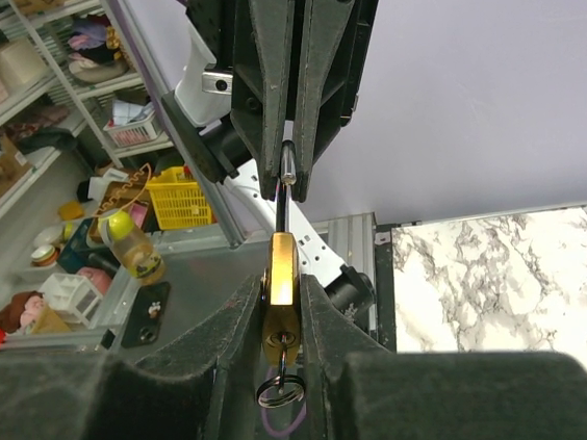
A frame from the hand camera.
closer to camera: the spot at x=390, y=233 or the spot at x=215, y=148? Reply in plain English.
I'd say the spot at x=215, y=148.

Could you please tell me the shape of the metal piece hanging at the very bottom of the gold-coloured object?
A round ring

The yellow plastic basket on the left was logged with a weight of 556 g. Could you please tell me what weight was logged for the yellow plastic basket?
The yellow plastic basket was logged with a weight of 556 g.

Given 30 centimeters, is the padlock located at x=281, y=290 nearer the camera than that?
Yes

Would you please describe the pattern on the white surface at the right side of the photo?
Marble-like veining

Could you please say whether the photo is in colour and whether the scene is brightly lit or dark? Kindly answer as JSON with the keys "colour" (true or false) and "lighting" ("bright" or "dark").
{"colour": true, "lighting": "bright"}

